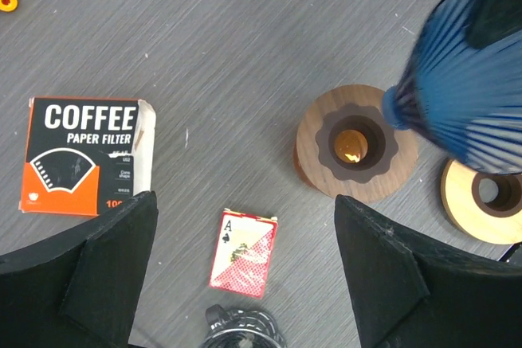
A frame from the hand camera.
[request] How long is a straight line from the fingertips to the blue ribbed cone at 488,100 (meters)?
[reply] It's 0.143 metres.
